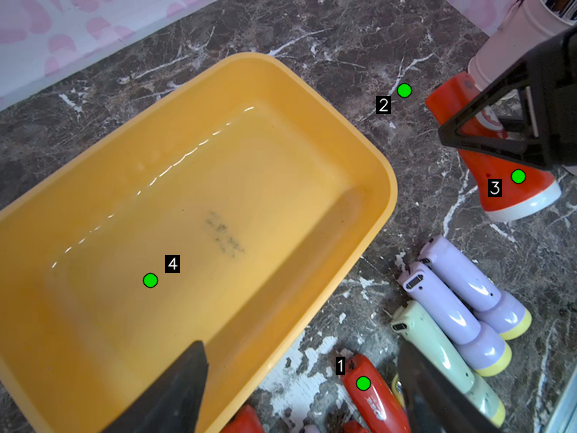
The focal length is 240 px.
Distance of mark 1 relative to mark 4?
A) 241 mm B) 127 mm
A
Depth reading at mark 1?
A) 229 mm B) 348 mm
A
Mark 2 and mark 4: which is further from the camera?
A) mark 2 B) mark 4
A
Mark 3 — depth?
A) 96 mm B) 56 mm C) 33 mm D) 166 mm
D
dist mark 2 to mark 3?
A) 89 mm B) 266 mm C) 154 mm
B
